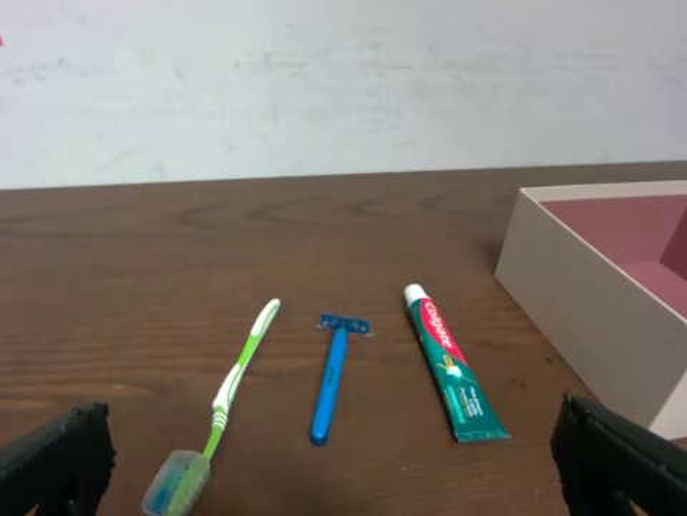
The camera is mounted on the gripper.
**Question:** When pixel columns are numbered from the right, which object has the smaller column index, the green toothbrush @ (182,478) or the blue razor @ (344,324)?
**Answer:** The blue razor.

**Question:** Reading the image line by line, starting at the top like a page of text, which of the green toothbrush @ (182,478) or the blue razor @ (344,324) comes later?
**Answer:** The green toothbrush.

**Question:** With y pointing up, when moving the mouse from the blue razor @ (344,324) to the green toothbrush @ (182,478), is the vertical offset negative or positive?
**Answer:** Negative.

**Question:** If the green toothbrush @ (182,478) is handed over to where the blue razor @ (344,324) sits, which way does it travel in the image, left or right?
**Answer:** Right.

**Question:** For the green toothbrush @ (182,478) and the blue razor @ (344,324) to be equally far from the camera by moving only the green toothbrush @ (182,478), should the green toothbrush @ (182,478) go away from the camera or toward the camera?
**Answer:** Away from the camera.

